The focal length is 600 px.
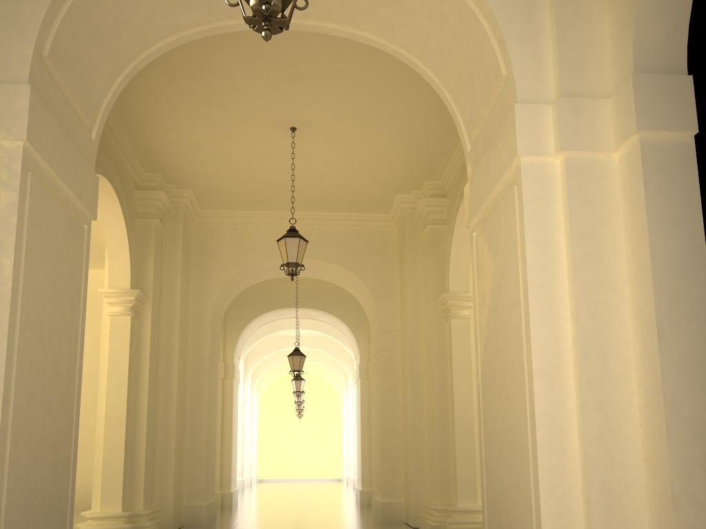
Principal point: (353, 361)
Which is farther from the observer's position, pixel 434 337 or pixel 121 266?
pixel 434 337

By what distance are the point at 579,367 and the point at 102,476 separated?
8391 millimetres

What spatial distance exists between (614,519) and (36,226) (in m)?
4.62

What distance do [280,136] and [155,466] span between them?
20.5 feet

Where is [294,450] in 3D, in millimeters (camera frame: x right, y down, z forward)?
(-3735, 5780, 38705)

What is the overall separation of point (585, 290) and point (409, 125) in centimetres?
632

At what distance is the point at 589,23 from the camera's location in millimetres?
4668

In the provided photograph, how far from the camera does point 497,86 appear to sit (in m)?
5.01

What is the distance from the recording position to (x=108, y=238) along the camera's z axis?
10292mm

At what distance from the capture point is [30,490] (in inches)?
173

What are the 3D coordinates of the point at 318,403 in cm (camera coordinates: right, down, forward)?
(-227, 277, 3931)

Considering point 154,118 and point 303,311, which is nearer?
point 154,118

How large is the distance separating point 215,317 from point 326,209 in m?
3.39

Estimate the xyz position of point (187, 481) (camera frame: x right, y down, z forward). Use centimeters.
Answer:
(-333, 244, 1218)

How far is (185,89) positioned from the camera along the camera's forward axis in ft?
28.5

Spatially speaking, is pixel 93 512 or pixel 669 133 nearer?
pixel 669 133

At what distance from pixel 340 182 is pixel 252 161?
5.90 feet

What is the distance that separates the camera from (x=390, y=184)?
11.8 meters

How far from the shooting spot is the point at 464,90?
222 inches

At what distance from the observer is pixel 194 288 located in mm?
12803

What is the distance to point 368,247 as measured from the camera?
13.3 metres

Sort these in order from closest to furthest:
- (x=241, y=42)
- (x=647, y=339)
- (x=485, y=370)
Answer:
(x=647, y=339), (x=485, y=370), (x=241, y=42)

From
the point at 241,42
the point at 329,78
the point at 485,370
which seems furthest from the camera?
the point at 329,78
